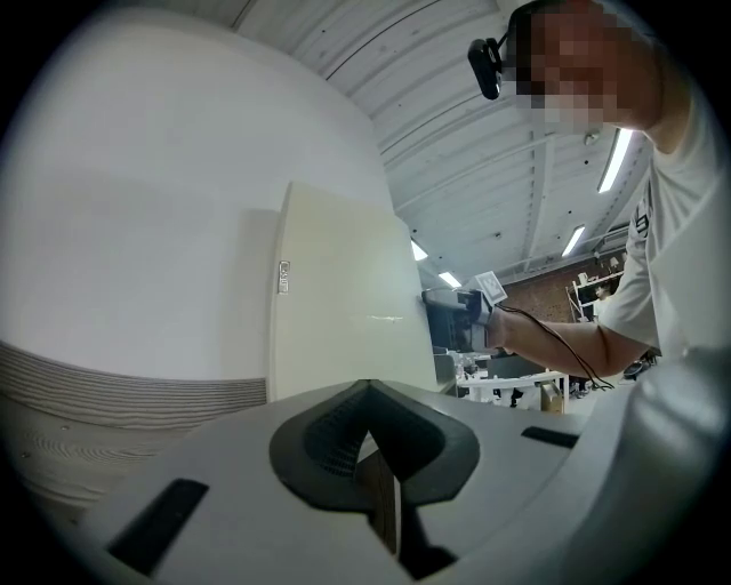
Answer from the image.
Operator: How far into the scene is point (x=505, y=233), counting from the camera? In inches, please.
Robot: 99.5 in.
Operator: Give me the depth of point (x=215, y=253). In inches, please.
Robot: 7.1 in.
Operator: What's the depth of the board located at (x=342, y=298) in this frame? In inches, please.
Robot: 7.5 in.
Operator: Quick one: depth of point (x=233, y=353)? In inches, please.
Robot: 6.8 in.
